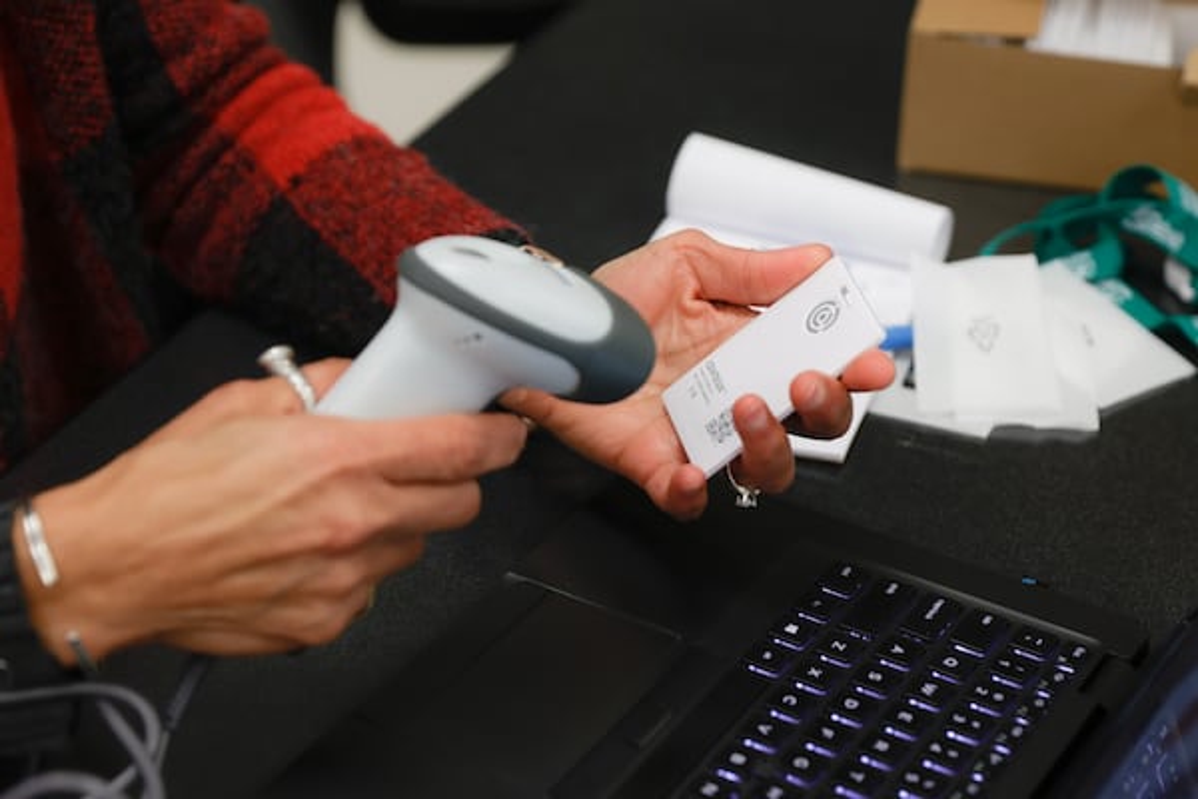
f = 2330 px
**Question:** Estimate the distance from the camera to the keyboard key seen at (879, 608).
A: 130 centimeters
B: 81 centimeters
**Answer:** B

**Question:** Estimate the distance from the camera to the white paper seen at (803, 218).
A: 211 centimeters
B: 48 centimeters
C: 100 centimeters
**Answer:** C

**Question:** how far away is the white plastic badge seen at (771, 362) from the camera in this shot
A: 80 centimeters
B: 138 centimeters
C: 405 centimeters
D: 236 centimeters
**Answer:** A

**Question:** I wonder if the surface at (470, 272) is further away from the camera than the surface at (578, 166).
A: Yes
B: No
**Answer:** B

